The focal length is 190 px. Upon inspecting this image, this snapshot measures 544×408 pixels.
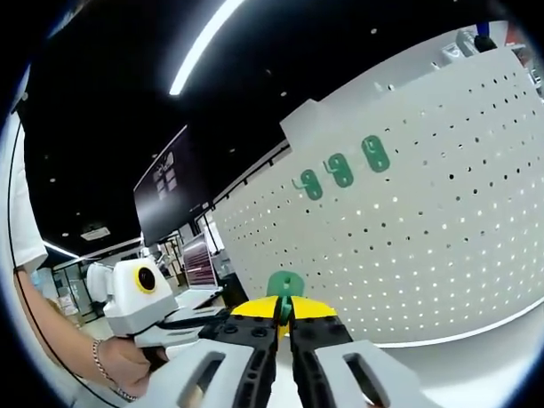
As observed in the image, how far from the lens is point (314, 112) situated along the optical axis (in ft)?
8.726

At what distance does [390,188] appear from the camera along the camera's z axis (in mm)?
189

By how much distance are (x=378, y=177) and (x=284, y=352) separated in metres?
0.409

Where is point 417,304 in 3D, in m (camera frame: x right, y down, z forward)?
(0.203, 0.141, 0.176)

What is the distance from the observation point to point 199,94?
2113 mm

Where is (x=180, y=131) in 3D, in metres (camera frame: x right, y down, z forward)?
(-0.377, -0.301, 0.669)

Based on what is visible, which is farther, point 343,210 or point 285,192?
point 285,192

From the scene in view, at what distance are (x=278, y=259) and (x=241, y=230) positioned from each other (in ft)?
0.371

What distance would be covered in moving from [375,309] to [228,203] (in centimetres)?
36.8

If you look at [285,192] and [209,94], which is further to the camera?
[209,94]

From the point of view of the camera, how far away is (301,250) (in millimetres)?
304

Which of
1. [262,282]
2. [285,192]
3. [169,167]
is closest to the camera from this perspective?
[285,192]

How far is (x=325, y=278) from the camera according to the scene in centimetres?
28.2

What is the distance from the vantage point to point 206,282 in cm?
73.9

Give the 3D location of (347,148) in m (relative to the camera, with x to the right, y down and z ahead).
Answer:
(0.094, -0.070, 0.217)

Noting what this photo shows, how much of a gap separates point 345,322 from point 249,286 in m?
0.261

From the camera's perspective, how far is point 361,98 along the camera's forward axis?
218.5cm

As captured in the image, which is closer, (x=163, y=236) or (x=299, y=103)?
(x=163, y=236)

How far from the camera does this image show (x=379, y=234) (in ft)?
0.687

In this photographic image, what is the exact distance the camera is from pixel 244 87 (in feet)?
7.419

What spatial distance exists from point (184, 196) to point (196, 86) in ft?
6.857

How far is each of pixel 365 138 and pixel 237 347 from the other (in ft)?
0.761

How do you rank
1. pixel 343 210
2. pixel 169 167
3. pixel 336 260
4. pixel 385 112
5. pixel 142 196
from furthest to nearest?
1. pixel 142 196
2. pixel 169 167
3. pixel 336 260
4. pixel 343 210
5. pixel 385 112
